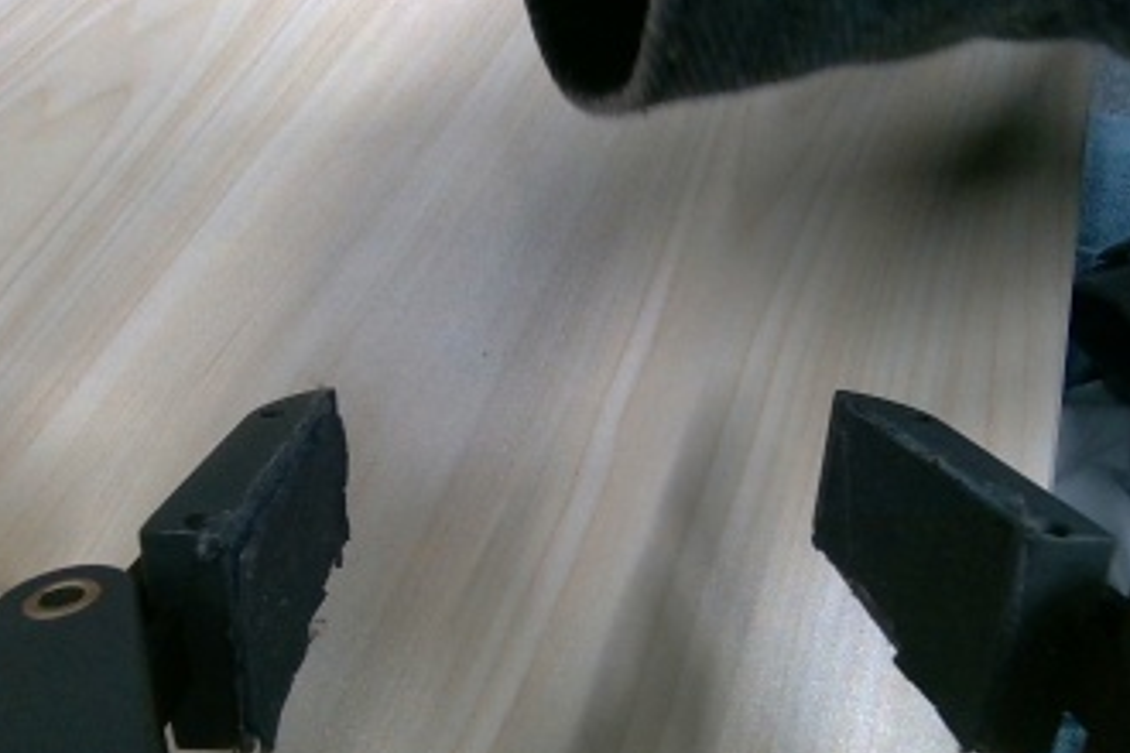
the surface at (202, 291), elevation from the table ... 0.000m.
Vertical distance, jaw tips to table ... 0.034m.
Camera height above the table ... 0.138m.
